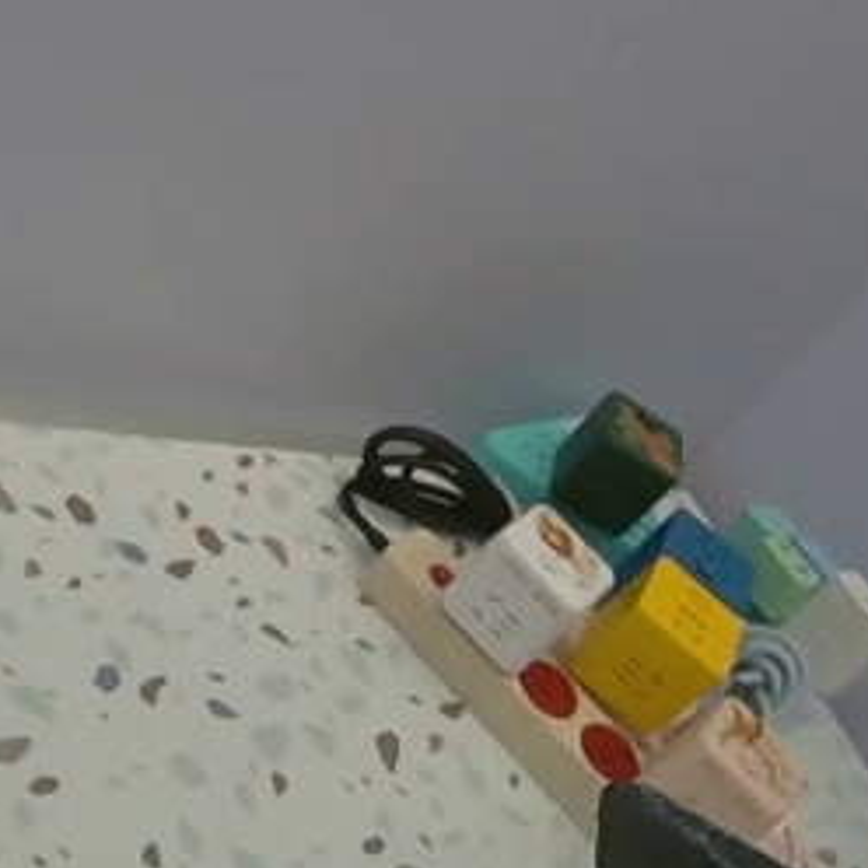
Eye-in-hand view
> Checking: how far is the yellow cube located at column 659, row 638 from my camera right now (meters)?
0.697m
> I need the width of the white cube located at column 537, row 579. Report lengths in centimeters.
7.4cm
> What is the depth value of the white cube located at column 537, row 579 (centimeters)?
67.2cm
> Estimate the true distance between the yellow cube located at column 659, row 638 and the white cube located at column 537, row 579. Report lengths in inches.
3.1in
